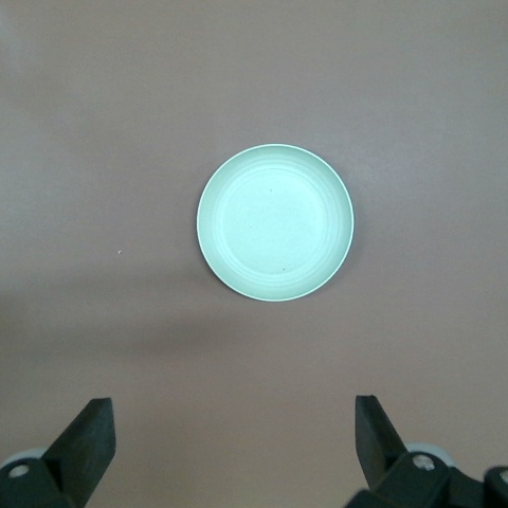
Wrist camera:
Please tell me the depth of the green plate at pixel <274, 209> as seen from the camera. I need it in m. 0.609
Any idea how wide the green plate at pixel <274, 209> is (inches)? 8.9
